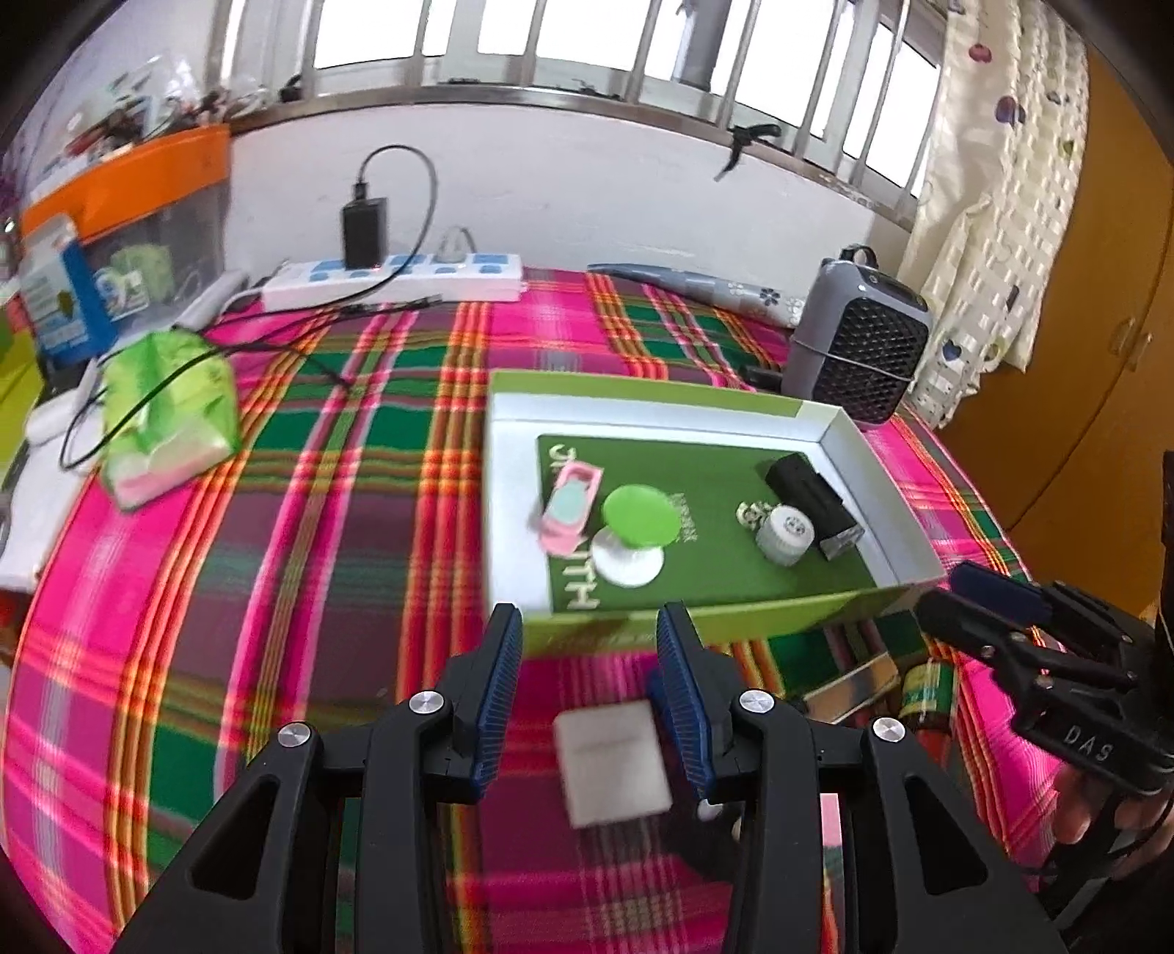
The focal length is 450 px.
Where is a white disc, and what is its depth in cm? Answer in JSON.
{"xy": [628, 563], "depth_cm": 19.9}
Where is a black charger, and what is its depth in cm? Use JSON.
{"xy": [364, 235], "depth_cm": 31.8}
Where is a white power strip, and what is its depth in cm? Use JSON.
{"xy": [396, 282], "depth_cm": 34.1}
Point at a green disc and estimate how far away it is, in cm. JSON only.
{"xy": [640, 514], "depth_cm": 18.5}
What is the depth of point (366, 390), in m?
0.261
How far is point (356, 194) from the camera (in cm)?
30.3
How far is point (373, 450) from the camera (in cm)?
22.5
